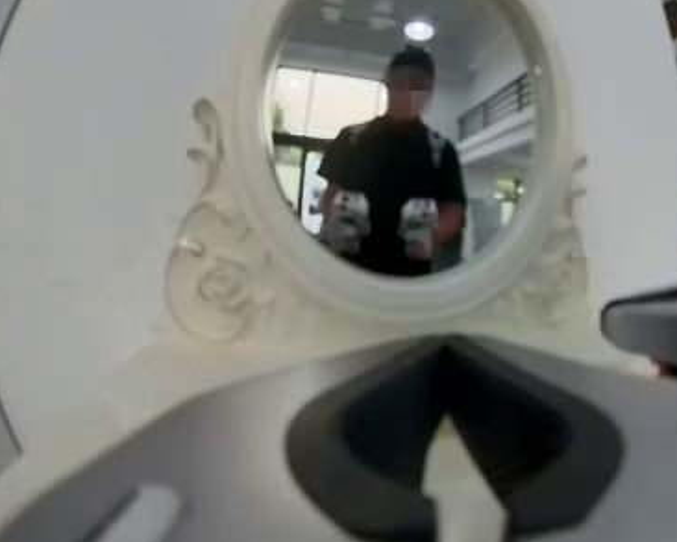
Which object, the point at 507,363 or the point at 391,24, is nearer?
the point at 507,363

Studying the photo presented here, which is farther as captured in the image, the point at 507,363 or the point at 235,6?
the point at 235,6

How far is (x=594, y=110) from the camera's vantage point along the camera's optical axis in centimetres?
31.5

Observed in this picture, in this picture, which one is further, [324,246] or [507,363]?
[324,246]

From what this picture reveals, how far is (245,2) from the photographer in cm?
28.4

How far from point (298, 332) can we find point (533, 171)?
437mm

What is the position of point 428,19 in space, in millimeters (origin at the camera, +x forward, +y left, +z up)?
(320, -116, 405)

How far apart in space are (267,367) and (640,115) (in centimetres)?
89.8

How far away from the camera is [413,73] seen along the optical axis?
346mm

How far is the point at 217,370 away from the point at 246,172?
0.257 metres

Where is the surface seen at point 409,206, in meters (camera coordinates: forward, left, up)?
(0.389, -0.100, 0.092)

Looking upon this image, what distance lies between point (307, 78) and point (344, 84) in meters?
0.054

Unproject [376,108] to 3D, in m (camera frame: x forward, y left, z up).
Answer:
(0.360, -0.043, 0.234)

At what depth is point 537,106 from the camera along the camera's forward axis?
0.336 metres

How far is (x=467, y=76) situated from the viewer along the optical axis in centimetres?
34.3

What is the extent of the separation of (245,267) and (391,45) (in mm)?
382

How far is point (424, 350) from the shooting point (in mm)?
102

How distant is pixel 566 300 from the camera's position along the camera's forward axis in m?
0.380

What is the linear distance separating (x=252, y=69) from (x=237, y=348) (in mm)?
351

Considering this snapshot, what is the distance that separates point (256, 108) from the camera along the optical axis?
12.37 inches

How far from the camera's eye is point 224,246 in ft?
1.177
